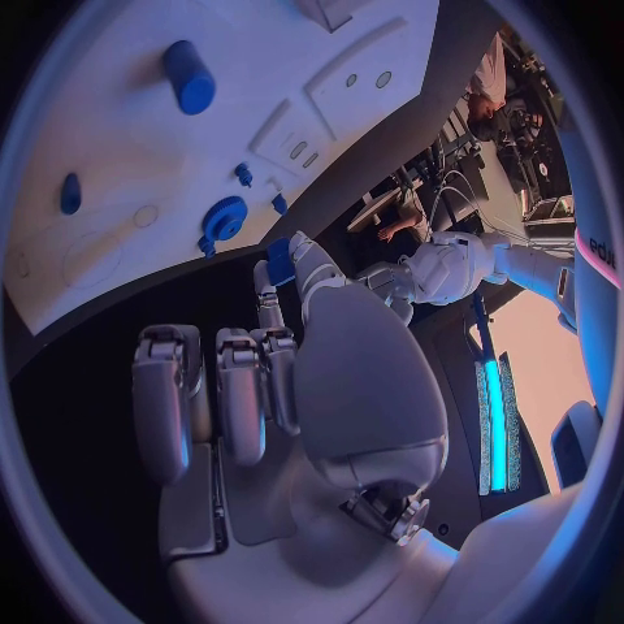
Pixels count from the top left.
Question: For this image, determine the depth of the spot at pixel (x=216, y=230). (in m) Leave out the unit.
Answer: 0.191

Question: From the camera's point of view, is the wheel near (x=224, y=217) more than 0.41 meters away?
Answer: No.

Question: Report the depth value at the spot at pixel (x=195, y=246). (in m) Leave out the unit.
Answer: 0.206

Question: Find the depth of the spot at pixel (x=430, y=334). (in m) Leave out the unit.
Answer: 2.232

